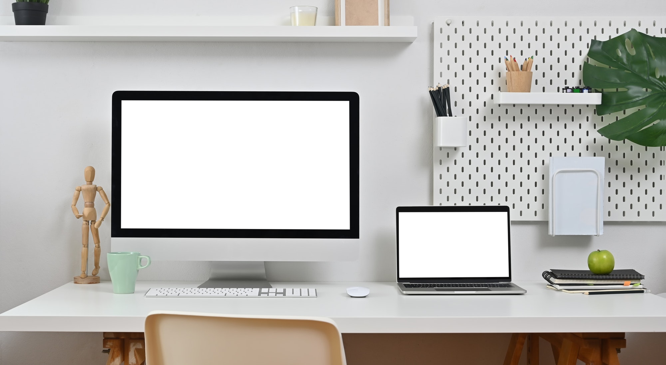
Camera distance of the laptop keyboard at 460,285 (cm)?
The camera is 181.9 cm from the laptop keyboard at 460,285.

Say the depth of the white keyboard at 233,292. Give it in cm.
The camera is 172.6 cm from the white keyboard at 233,292.

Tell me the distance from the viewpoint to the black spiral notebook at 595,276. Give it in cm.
Approximately 181.9 cm.

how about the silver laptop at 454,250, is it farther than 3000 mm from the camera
no

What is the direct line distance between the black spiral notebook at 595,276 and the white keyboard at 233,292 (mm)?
~928 mm

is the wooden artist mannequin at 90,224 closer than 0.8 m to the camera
no

